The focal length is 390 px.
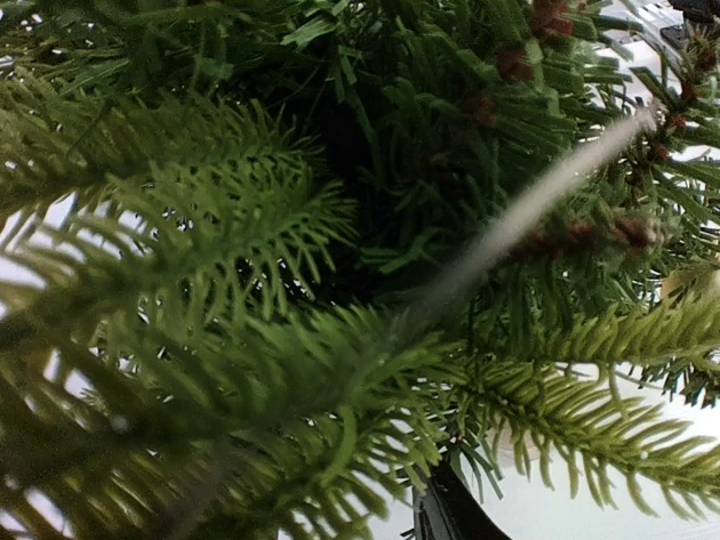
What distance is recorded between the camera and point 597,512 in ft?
0.711

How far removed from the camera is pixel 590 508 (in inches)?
8.70

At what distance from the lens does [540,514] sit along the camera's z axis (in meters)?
0.239

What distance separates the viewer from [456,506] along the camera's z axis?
2.57 inches

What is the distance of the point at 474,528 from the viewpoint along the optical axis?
0.058 meters

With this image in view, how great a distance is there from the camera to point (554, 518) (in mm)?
231
